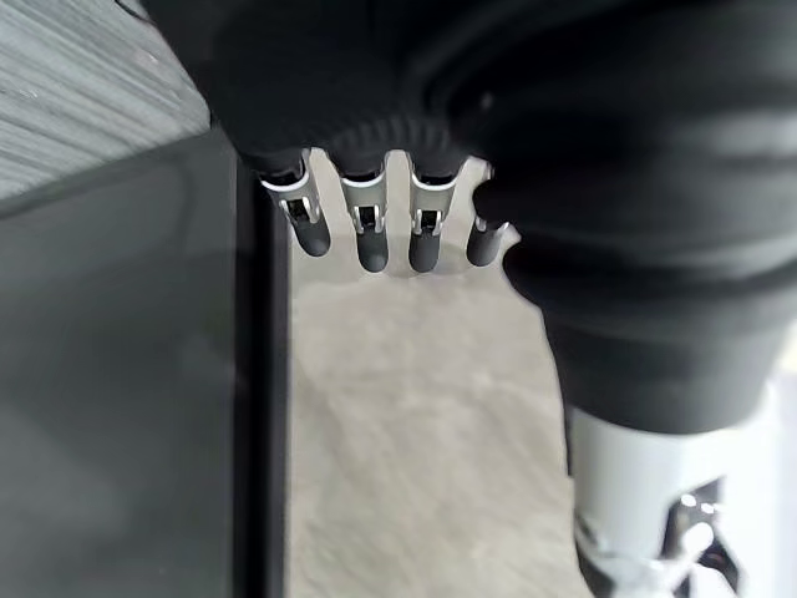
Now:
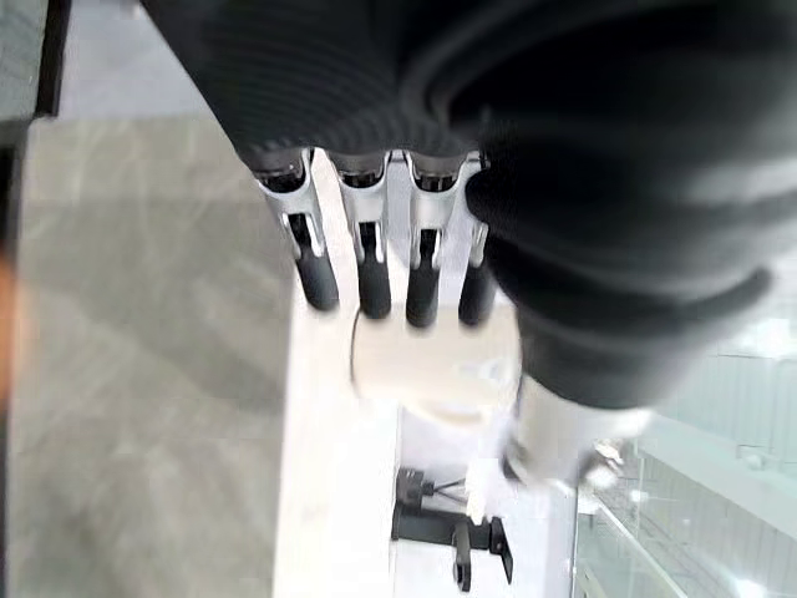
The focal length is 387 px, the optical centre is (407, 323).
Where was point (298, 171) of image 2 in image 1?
on the gripper
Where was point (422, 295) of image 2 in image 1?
moved
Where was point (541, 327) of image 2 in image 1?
on the gripper
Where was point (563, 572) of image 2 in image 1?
out of view
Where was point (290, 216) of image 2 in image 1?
on the gripper
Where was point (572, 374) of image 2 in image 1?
on the gripper
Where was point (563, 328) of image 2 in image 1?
on the gripper
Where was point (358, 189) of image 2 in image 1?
on the gripper
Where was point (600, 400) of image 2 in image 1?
on the gripper
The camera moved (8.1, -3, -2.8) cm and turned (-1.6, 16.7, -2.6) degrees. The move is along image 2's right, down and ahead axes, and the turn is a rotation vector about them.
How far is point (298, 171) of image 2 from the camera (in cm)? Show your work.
Same point in image 1: it moves with the camera, so can't triangulate
Depth by eye ≈ 9.5 cm
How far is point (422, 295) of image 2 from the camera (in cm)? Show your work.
Same point in image 1: it moved, so can't triangulate
Depth by eye ≈ 16.5 cm
